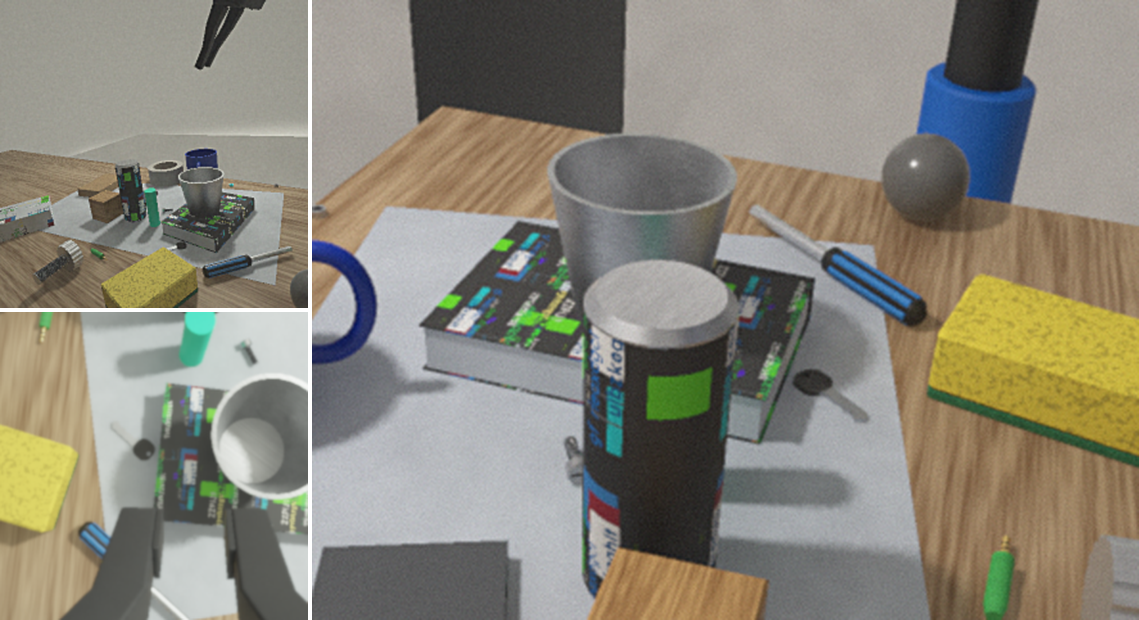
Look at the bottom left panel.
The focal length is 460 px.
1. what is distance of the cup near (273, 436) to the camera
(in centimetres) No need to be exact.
I'd estimate 39 centimetres.
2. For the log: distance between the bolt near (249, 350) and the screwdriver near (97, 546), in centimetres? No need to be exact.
Estimated: 22 centimetres.
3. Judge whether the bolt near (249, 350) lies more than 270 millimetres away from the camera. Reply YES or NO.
YES
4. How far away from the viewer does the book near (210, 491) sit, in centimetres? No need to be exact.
Estimated at 39 centimetres.
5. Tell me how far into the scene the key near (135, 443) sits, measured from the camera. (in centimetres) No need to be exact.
Maybe 42 centimetres.
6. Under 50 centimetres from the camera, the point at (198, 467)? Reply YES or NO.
YES
